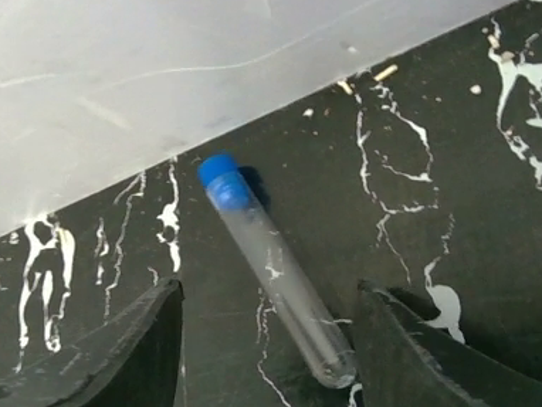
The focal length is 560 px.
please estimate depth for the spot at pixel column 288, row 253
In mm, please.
around 171mm
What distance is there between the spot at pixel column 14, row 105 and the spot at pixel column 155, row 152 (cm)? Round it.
around 5cm
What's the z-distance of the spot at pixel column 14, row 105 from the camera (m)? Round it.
around 0.17m
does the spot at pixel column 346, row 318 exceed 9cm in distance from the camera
yes
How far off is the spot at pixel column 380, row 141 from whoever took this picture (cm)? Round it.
around 16cm
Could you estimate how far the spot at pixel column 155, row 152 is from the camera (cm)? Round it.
around 21cm
